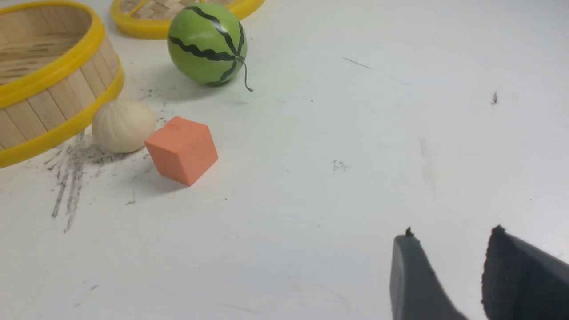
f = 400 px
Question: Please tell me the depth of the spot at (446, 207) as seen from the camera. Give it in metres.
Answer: Around 0.259 metres

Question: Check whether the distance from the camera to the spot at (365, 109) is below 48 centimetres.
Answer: Yes

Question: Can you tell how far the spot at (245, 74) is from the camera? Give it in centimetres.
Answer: Around 40.3 centimetres

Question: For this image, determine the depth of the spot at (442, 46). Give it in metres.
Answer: Around 0.397 metres

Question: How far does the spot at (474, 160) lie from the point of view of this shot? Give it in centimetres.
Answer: Around 28.4 centimetres

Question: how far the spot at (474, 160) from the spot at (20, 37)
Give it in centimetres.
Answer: Around 52.1 centimetres

